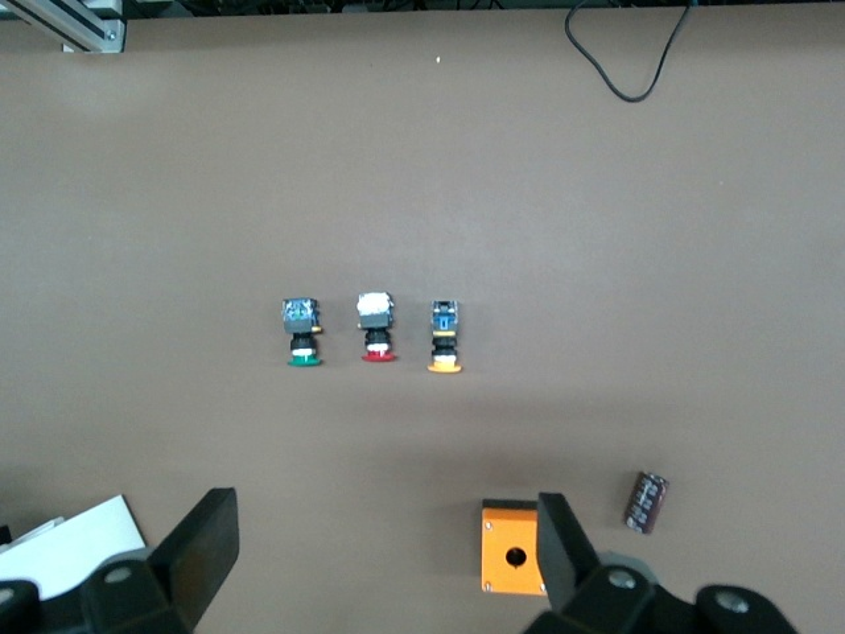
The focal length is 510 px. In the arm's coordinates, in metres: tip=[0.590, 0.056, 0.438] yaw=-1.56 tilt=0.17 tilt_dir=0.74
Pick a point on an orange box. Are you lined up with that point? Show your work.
Orange box: pixel (508, 521)
Going straight down, the gripper lands at: (457, 374)
Error right in the image ≈ 0.055 m
Error up in the image ≈ -0.152 m
Image right, in the arm's axes = (cos(yaw), sin(yaw)) = (cos(-1.56), sin(-1.56)) = (0.011, -1.000)
Image up, in the arm's axes = (-sin(yaw), cos(yaw)) = (1.000, 0.011)
Move = error right × image right + error up × image up = 0.055 × (0.011, -1.000) + (-0.152) × (1.000, 0.011) = (-0.151, -0.057) m
New position = tip + move = (0.590, 0.056) + (-0.151, -0.057) = (0.439, -0.001) m
Length of the move = √((-0.151)² + (-0.057)²) = 0.161 m
Lined up (within 0.02 m)? 0.161 ≥ 0.02, so no
